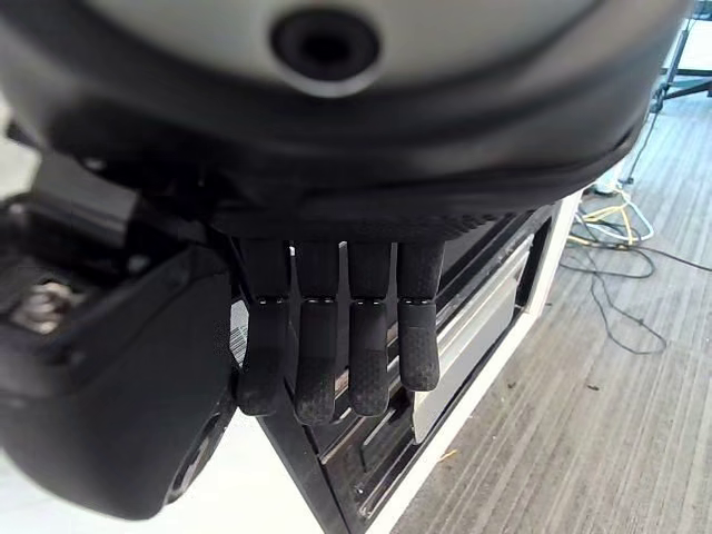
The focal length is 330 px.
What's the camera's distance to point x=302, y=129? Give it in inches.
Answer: Point x=302, y=129 sits 2.0 in from the camera.
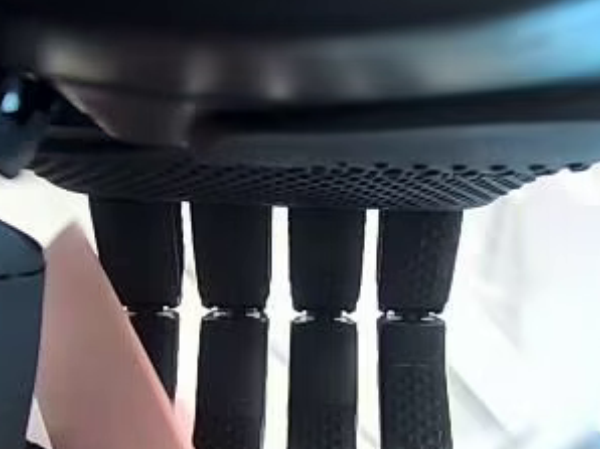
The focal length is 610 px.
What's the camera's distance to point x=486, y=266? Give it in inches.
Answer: Point x=486, y=266 sits 27.4 in from the camera.
